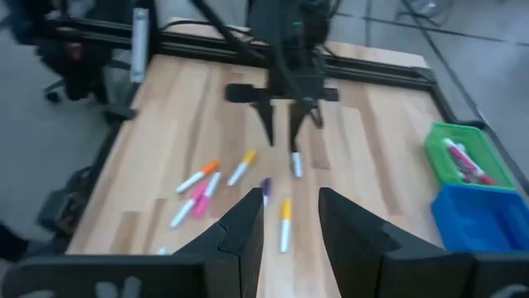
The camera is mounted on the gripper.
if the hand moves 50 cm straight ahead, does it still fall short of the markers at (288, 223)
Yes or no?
no
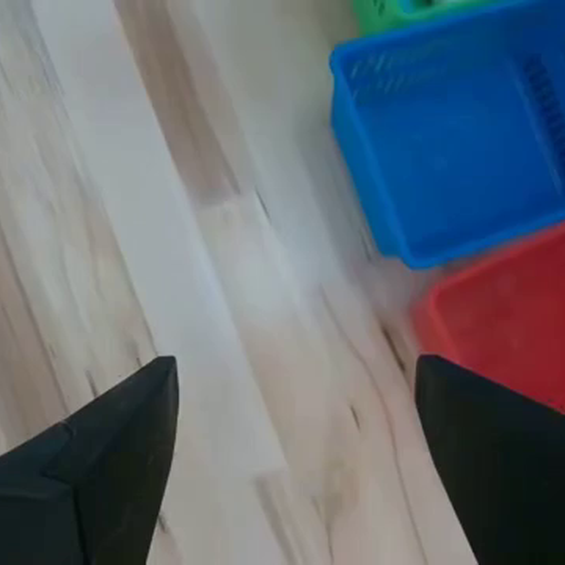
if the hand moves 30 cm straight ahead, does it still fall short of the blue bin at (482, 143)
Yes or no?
no
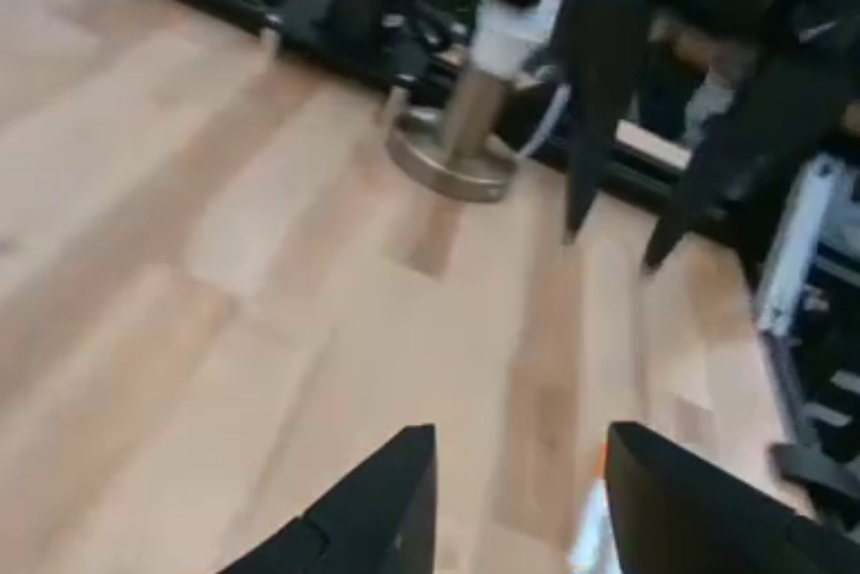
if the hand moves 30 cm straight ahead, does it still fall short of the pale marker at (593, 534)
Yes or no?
no
